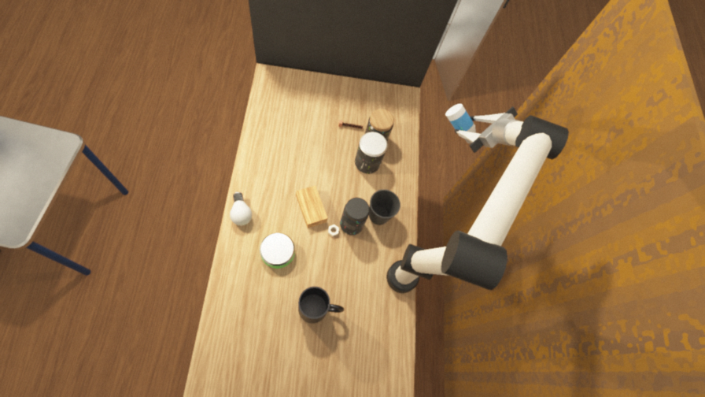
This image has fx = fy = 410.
The picture puts the block located at (311,206) at a depth of 1.07 meters.
Pixel (589,237) lies at roughly 0.95 meters from the camera.
The scene depth at pixel (433,254) is 0.69 meters.
